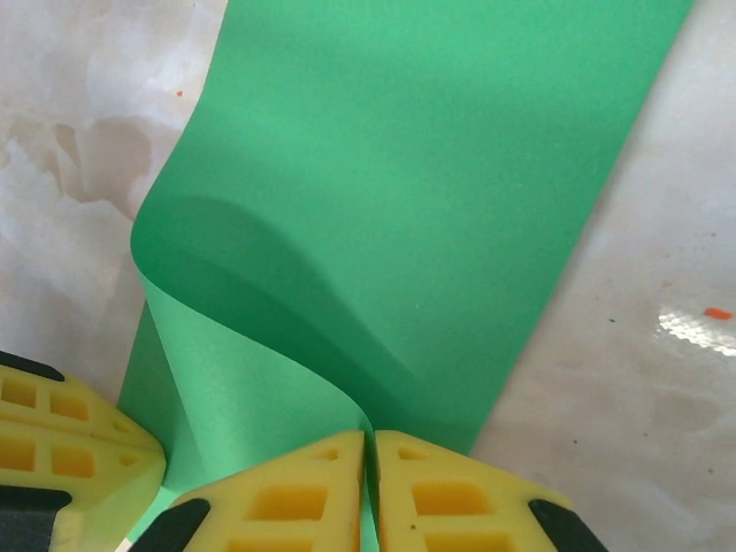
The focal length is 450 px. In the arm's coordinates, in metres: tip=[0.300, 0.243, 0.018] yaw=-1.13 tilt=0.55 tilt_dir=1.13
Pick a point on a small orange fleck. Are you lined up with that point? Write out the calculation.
Small orange fleck: at (721, 315)
Where the gripper would land: (385, 436)
Offset right in the picture: about 0.062 m
Offset up in the picture: about 0.029 m
Picture right, in the arm's axes = (cos(yaw), sin(yaw)) = (cos(-1.13), sin(-1.13)) = (0.427, -0.904)
Picture up, in the arm's axes = (-sin(yaw), cos(yaw)) = (0.904, 0.427)
Move = offset right * picture right + offset up * picture up = 0.062 * (0.427, -0.904) + 0.029 * (0.904, 0.427) = (0.053, -0.044) m
Goal = tip + move = (0.300, 0.243) + (0.053, -0.044) = (0.353, 0.199) m
Length of the move = sqrt(0.053^2 + (-0.044)^2) = 0.069 m
Lined up (within 0.02 m)? 0.069 >= 0.02, so no
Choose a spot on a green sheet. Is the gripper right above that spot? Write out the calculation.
Green sheet: at (369, 204)
Where the gripper would land: (385, 436)
Offset right in the picture: about -0.002 m
Offset up in the picture: about 0.052 m
Picture right, in the arm's axes = (cos(yaw), sin(yaw)) = (cos(-1.13), sin(-1.13)) = (0.427, -0.904)
Picture up, in the arm's axes = (-sin(yaw), cos(yaw)) = (0.904, 0.427)
Move = offset right * picture right + offset up * picture up = -0.002 * (0.427, -0.904) + 0.052 * (0.904, 0.427) = (0.046, 0.024) m
Goal = tip + move = (0.300, 0.243) + (0.046, 0.024) = (0.346, 0.267) m
Length of the move = sqrt(0.046^2 + 0.024^2) = 0.052 m
Lined up (within 0.02 m)? 0.052 >= 0.02, so no
